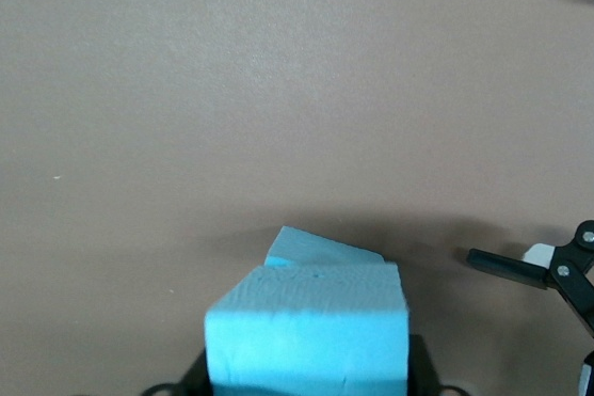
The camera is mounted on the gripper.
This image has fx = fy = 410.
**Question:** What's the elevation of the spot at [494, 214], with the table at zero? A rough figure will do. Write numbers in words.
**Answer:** Zero centimetres.

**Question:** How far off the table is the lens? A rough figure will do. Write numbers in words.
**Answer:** Twenty-three centimetres.

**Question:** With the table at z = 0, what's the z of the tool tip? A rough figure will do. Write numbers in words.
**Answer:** Eight centimetres.

